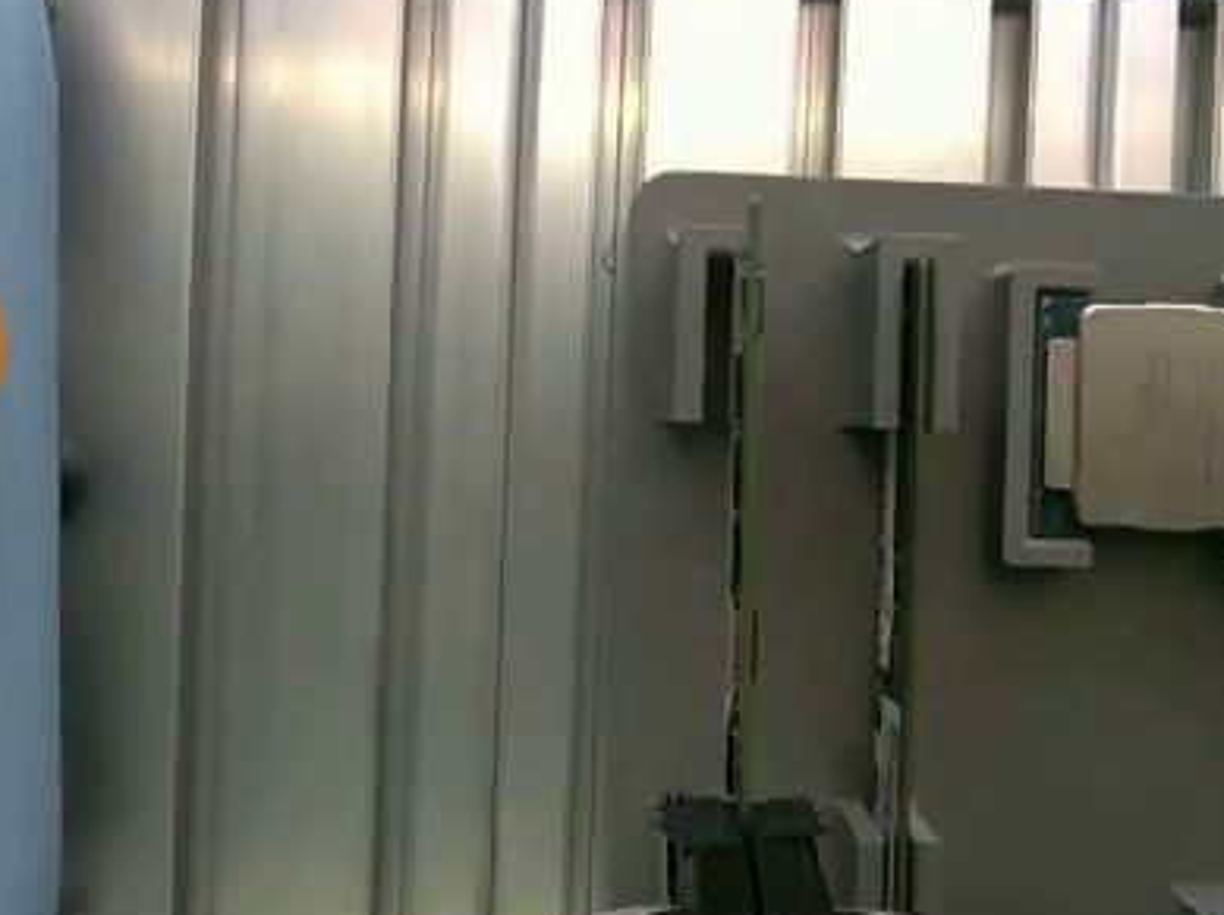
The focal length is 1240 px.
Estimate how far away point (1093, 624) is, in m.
0.25
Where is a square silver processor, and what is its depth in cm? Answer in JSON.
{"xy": [1172, 394], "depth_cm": 23.8}
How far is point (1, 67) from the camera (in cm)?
20.6
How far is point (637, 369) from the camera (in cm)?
25.0
